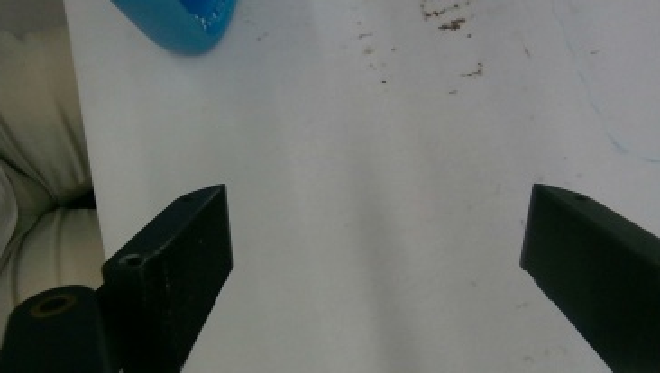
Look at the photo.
[request] Less than 10 centimetres between the lens and point <583, 368>? Answer yes or no.
[reply] No
[request] Which is further into the scene, point <496, 215> or point <184, 217>?
[reply] Point <496, 215>
[request] How far back from the lens is point <641, 263> (cm)? Round it. Say it as you would aloud.
[reply] Seven centimetres
[request] Estimate how far from the lens point <639, 150> is. Answer in cm. Round it. Say it as you would aloud.
[reply] Twenty-two centimetres
[request] Calculate the distance from point <184, 217> to point <583, 368>. Answer in cm. Round it. Say it as you would aloud.
[reply] Twenty-two centimetres
[request] Point <485, 242>: more than 9 centimetres from the lens or not? Answer yes or no.
[reply] Yes
[request] distance camera point <375, 359>
Answer in cm. Round it. Say it as you would aloud.
[reply] Twenty-one centimetres
